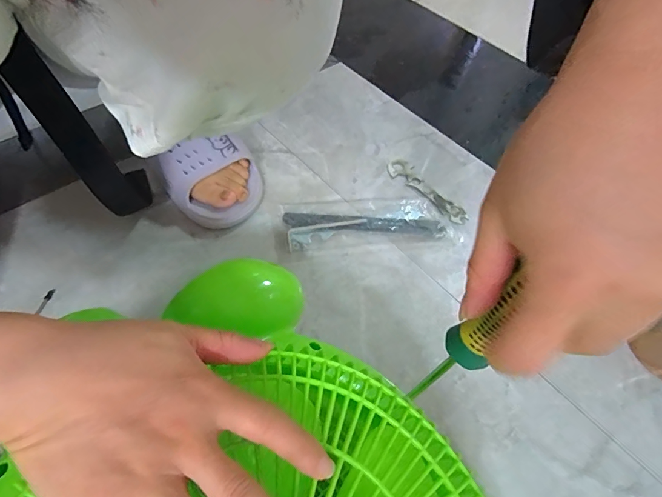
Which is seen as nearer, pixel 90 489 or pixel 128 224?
pixel 90 489

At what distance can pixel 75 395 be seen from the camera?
5.92 inches

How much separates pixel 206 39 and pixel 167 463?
182 mm

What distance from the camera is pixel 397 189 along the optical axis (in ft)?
1.68

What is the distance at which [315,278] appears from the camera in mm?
423

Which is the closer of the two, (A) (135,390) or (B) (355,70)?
(A) (135,390)

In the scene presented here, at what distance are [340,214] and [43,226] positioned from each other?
34.9 cm

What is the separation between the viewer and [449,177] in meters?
0.54

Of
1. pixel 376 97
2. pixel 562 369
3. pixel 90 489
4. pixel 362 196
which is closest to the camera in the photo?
pixel 90 489

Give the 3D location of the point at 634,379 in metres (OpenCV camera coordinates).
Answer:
(0.316, 0.137, 0.410)

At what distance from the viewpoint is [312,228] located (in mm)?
442

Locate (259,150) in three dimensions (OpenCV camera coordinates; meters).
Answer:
(-0.101, -0.139, 0.529)

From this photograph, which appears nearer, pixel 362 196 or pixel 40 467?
pixel 40 467

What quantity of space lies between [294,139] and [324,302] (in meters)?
0.26

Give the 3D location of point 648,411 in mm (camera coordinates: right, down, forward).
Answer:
(318, 163, 394)

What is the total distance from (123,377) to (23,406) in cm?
3.6

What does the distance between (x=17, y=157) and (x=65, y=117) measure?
0.810 ft

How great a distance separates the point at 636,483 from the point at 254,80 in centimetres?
45.8

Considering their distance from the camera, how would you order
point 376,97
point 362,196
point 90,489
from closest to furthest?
point 90,489 → point 362,196 → point 376,97

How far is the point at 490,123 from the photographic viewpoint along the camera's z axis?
60.0 centimetres

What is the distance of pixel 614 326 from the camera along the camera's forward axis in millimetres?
132

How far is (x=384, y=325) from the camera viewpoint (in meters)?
0.40

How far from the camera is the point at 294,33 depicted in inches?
6.73
